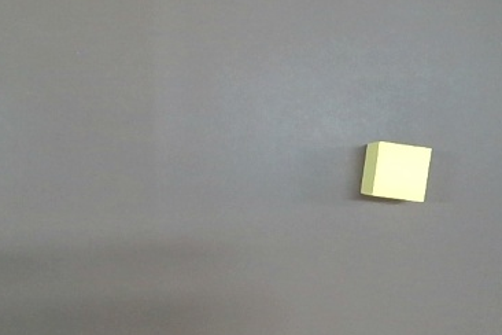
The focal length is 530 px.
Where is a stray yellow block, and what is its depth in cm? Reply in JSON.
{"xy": [398, 168], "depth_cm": 59.5}
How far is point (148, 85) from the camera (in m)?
0.64
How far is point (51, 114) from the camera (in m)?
0.64
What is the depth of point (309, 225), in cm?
65.9
